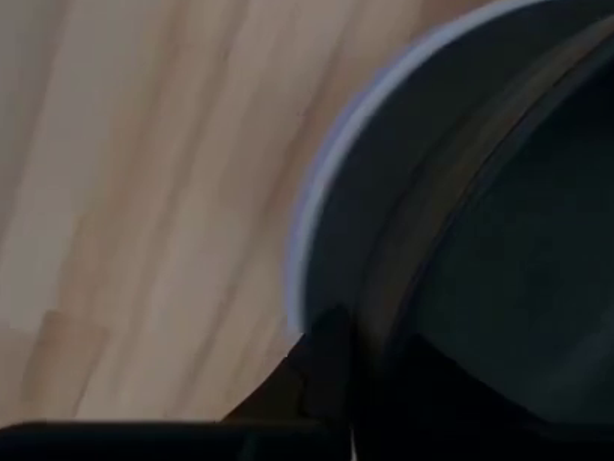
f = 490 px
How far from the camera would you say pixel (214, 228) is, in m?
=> 0.201 metres.
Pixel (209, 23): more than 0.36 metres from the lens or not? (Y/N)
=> N.
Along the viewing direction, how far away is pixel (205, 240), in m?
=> 0.201 metres.
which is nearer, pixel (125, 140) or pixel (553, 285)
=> Pixel (553, 285).
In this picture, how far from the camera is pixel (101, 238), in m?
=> 0.194 metres.
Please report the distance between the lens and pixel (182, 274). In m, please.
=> 0.203 metres.
